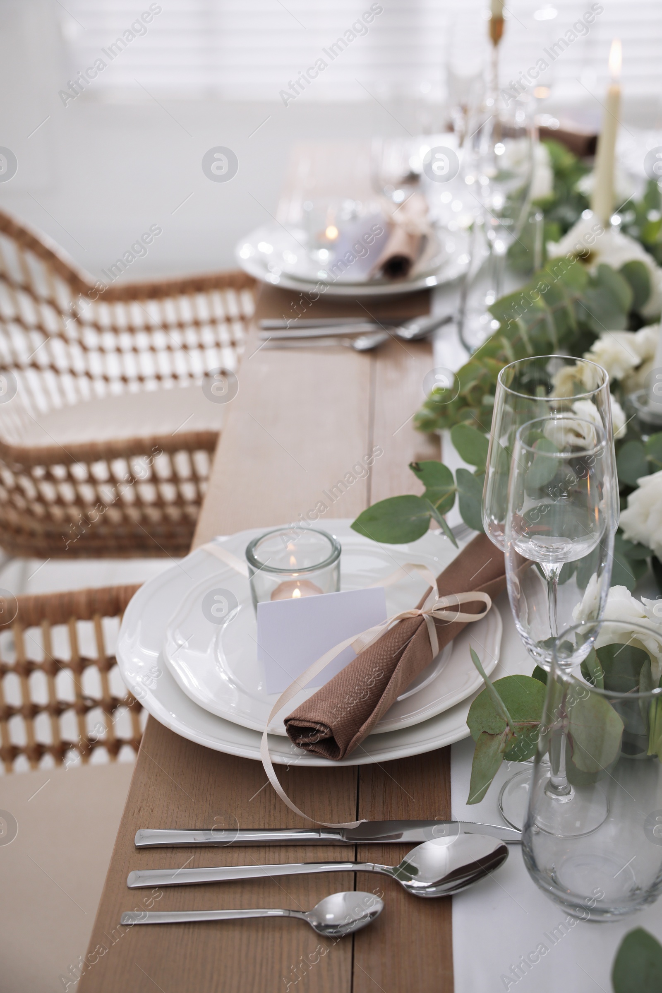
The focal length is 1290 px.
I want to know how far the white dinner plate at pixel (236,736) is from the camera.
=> 778 millimeters.
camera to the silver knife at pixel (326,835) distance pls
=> 731 millimeters.
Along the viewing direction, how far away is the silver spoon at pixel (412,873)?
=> 706 millimeters.
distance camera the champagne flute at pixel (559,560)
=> 729 millimeters.
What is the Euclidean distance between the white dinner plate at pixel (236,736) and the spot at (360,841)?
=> 102 millimeters.
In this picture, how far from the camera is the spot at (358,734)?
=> 751 millimeters.
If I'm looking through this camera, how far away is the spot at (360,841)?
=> 727 millimeters.
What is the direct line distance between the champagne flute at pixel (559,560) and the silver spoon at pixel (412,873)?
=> 191 millimeters.
